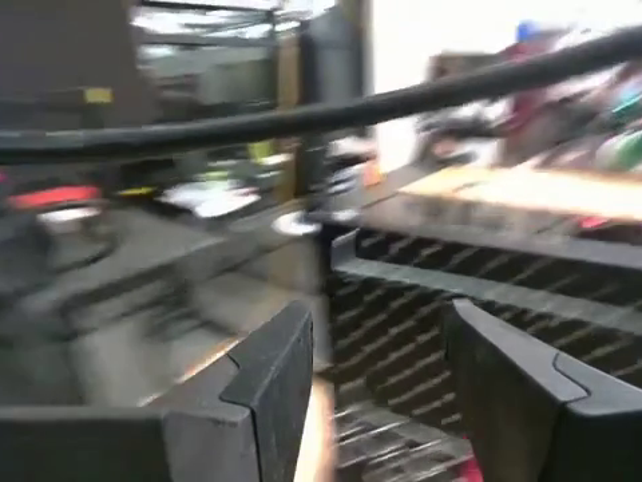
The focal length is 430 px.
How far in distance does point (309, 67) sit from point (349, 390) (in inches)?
74.71

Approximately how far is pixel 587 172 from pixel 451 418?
2.830m

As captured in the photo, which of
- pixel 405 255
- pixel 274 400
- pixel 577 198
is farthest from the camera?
pixel 577 198

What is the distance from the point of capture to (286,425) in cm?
7.5

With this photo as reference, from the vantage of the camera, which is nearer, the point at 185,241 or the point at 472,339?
the point at 472,339

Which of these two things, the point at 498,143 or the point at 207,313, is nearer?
the point at 207,313

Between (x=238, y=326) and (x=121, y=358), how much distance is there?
25.06 inches

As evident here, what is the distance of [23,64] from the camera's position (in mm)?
1072

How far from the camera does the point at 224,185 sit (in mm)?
2519

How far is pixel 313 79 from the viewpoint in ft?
6.851

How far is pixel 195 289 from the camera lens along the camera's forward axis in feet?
10.116

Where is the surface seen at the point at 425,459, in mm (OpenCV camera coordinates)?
(98, 204, 396)

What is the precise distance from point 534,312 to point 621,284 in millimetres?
58

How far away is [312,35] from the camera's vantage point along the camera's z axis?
6.536ft

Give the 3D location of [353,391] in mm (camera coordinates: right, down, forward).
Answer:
(33, 148, 423)

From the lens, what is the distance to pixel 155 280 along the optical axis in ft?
3.170

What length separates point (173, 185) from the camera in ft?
8.400

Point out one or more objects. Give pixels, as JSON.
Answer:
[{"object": "black cable", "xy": [306, 114]}]
